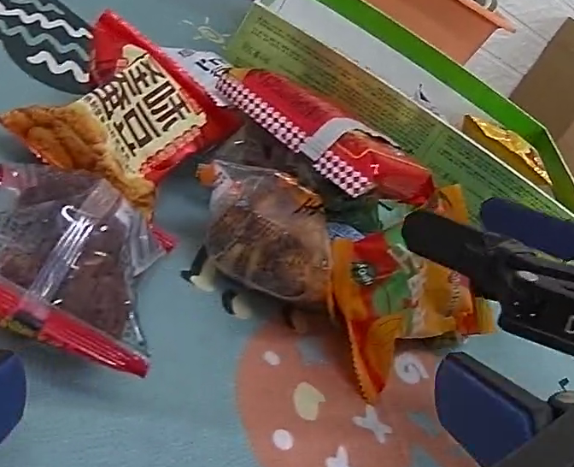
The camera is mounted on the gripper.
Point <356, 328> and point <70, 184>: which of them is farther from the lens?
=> point <356, 328>
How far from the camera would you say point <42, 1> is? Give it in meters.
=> 0.381
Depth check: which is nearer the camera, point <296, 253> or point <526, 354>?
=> point <296, 253>
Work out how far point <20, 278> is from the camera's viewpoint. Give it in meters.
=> 0.177
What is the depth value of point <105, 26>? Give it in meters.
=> 0.284
